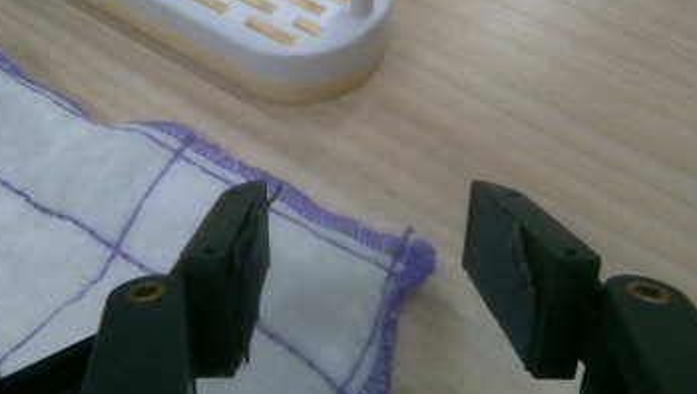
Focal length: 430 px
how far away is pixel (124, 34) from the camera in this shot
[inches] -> 6.6
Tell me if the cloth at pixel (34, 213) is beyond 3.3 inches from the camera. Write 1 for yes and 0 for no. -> 1
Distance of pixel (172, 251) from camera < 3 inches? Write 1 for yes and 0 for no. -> 0
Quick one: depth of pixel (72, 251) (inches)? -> 5.2
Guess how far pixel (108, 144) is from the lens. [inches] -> 5.7
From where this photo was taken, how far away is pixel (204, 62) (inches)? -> 6.2
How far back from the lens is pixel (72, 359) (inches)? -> 2.4
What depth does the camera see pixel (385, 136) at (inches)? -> 5.9
